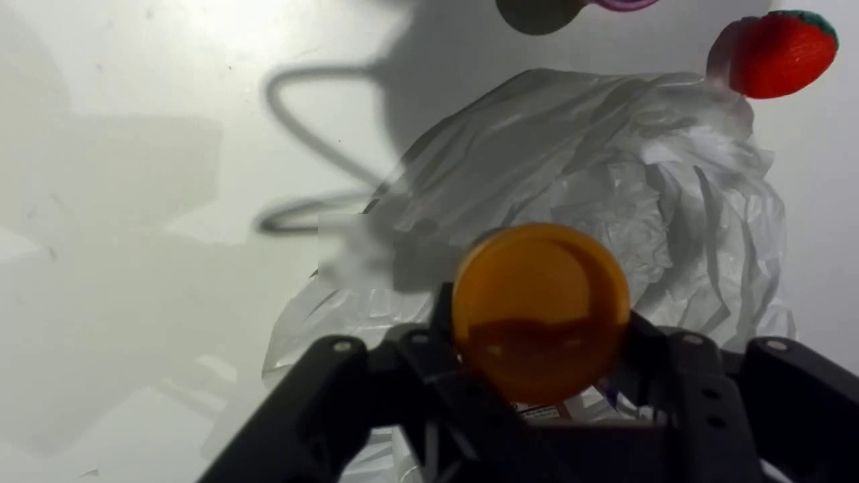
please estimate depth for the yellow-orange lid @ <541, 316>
Around 13.8 centimeters.
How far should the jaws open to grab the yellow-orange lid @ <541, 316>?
5.0 centimeters wide.
